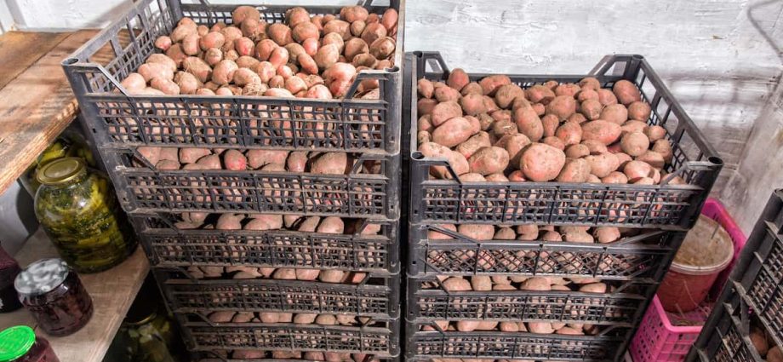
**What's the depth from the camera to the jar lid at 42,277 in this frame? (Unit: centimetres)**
It's roughly 90.2 cm from the lens.

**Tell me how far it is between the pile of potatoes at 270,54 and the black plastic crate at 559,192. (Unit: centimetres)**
49.7 cm

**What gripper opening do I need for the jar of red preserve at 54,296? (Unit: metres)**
0.084 m or so.

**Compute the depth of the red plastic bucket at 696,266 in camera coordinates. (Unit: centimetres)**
Its depth is about 120.2 cm.

